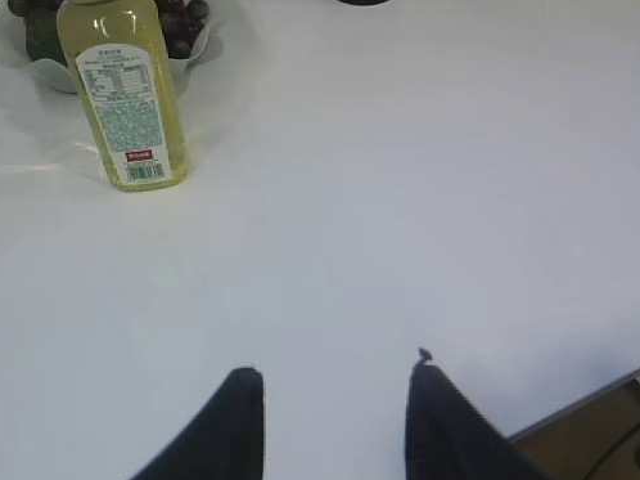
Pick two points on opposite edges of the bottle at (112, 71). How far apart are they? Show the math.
True size ≈ 5.9 cm
Edges: (75, 81), (168, 58)
Apparent size = √((168 − 75)² + (81 − 58)²) = 96 px
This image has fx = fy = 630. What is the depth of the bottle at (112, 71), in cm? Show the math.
Distance from the camera = focal length × true size ÷ apparent size = 630 × 5.9 ÷ 96 = 38.7 cm
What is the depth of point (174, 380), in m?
0.381
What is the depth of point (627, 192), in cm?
48.4
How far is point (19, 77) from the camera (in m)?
0.564
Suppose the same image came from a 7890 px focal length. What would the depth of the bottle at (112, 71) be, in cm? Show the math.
Distance from the camera = focal length × true size ÷ apparent size = 7890 × 5.9 ÷ 96 = 484.9 cm
